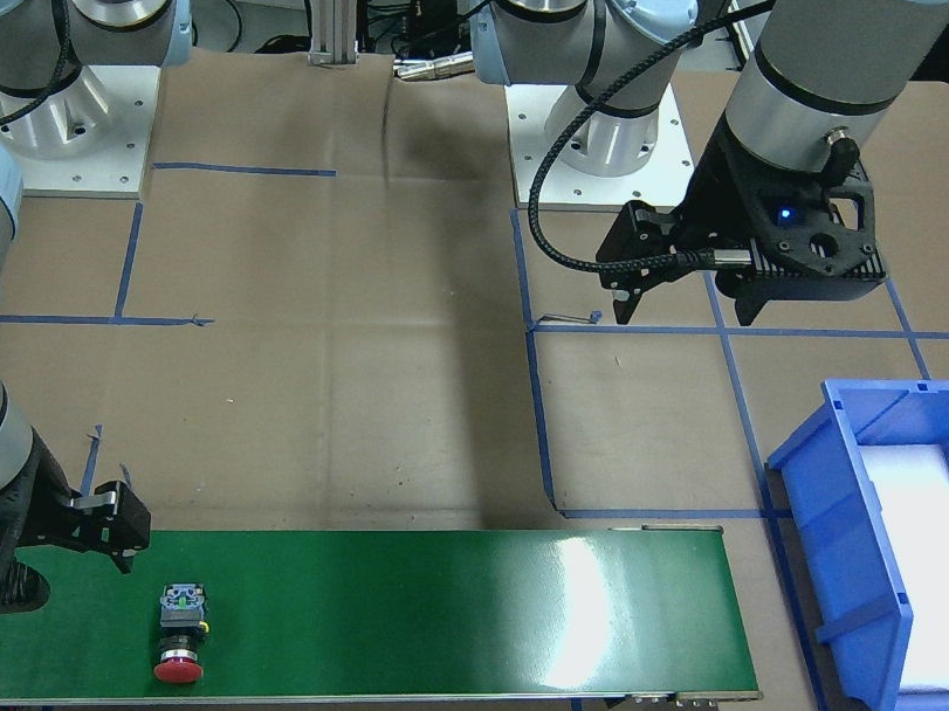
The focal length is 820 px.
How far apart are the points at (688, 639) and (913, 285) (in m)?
0.619
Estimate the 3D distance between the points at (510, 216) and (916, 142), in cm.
63.4
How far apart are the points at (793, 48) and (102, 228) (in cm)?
85.3
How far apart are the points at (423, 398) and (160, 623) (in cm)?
37.7
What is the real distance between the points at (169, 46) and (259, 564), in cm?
60.3
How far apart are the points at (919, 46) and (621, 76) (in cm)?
64.3
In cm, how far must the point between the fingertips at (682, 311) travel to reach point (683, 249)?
8.5
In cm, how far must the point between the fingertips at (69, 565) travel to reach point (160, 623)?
11.0
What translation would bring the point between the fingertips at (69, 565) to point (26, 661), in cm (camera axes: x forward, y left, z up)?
5.8, 6.0, -9.5
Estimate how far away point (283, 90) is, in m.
1.173
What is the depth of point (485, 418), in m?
0.923
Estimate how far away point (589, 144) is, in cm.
107.0
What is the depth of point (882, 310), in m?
1.032
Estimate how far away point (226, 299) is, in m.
0.986
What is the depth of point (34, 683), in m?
0.691
